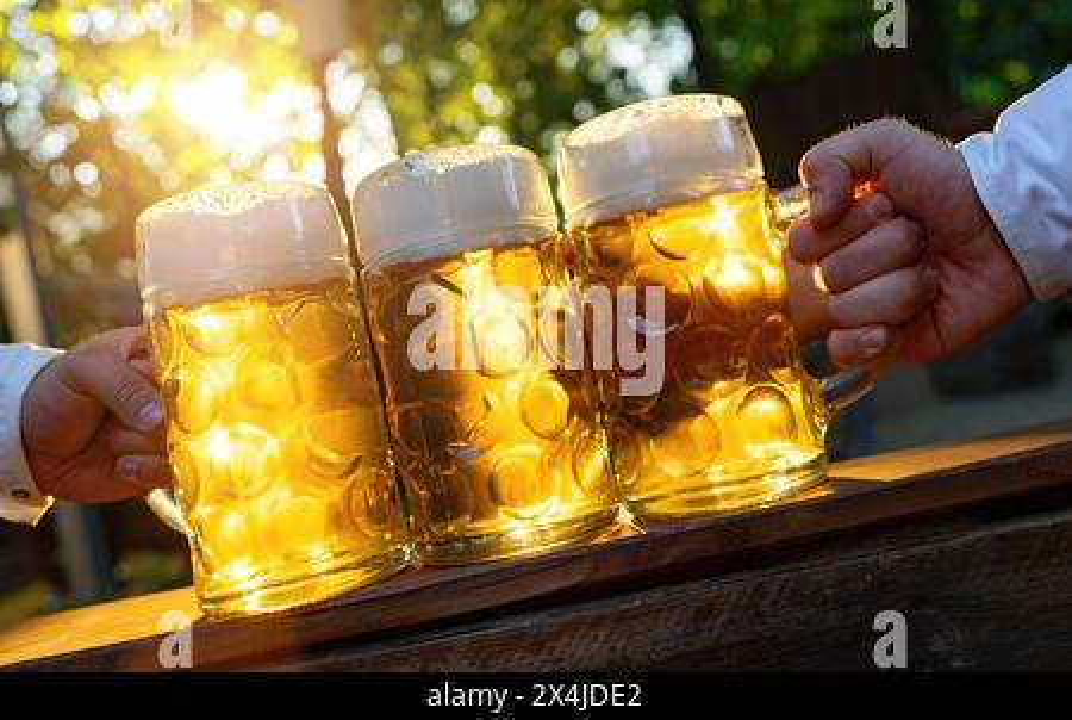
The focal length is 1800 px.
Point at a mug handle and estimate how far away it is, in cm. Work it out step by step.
Position in the image: (849, 377)
Endpoints: (784, 189), (858, 399)
Size in the image = √((858 − 784)² + (399 − 189)²) = 223 px
Actual size ≈ 10.7 cm
Depth = focal length × actual size / size in the image = 1800 × 10.7 / 223 = 86.4 cm
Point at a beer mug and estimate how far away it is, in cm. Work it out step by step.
Position in the image: (265, 399)
Endpoints: (227, 184), (303, 604)
Size in the image = √((303 − 227)² + (604 − 184)²) = 427 px
Actual size ≈ 19.3 cm
Depth = focal length × actual size / size in the image = 1800 × 19.3 / 427 = 81.4 cm
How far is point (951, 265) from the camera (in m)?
0.917
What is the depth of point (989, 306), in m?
0.908
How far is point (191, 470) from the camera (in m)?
0.825
